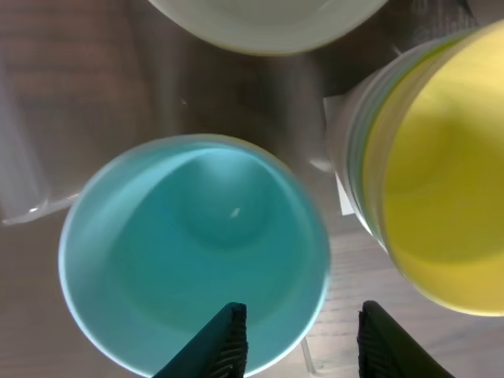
> Range to the teal cup? A rough figure will do.
20 cm, roughly.
> left/right distance from the fingertips to the teal cup
A rough figure will do.
5 cm to the left, roughly.
